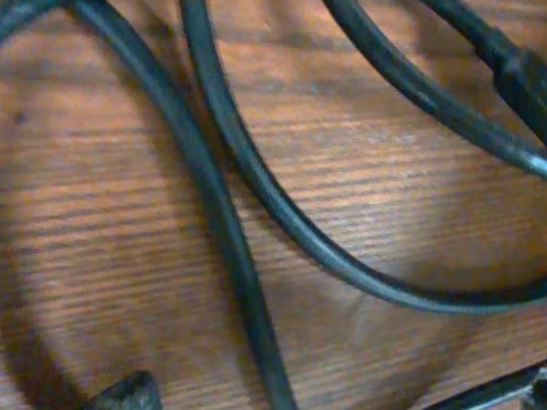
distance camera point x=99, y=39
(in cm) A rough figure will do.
11 cm.
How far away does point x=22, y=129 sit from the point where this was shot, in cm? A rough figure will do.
10 cm.
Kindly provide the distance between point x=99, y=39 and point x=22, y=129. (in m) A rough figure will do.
0.02 m.
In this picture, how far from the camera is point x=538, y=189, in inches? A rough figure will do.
5 in.
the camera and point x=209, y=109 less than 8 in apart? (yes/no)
Yes.
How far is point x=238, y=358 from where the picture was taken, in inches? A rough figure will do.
4 in.
